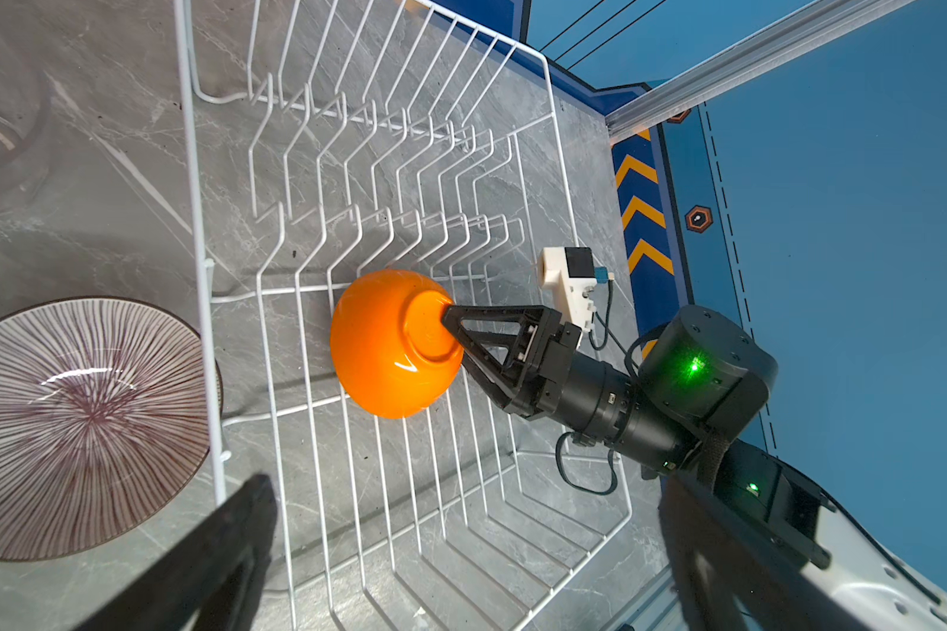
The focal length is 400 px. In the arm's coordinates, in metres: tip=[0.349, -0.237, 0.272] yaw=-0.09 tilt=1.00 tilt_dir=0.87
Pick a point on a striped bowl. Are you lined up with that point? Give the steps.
Striped bowl: at (58, 424)
Where the gripper would land if it went straight down: (222, 434)
Gap right in the image ≈ -0.083 m
Gap up in the image ≈ 0.009 m
Image right, in the arm's axes = (cos(yaw), sin(yaw)) = (cos(-0.09), sin(-0.09)) = (0.996, -0.090)
Image up, in the arm's axes = (-sin(yaw), cos(yaw)) = (0.090, 0.996)
Move = gap right * image right + gap up * image up = -0.083 * (0.996, -0.090) + 0.009 * (0.090, 0.996) = (-0.082, 0.016) m
New position = tip + move = (0.349, -0.237) + (-0.082, 0.016) = (0.267, -0.221) m
Distance to move = sqrt((-0.082)^2 + 0.016^2) = 0.084 m
Lined up (within 0.02 m)? 0.084 >= 0.02, so no
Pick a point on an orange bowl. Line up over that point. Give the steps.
Orange bowl: at (386, 344)
Where the gripper would land if it went straight down: (222, 434)
Gap right in the image ≈ 0.078 m
Gap up in the image ≈ 0.055 m
Image right, in the arm's axes = (cos(yaw), sin(yaw)) = (cos(-0.09), sin(-0.09)) = (0.996, -0.090)
Image up, in the arm's axes = (-sin(yaw), cos(yaw)) = (0.090, 0.996)
Move = gap right * image right + gap up * image up = 0.078 * (0.996, -0.090) + 0.055 * (0.090, 0.996) = (0.083, 0.048) m
New position = tip + move = (0.349, -0.237) + (0.083, 0.048) = (0.432, -0.189) m
Distance to move = sqrt(0.083^2 + 0.048^2) = 0.096 m
Lined up already (within 0.02 m)? 0.096 >= 0.02, so no
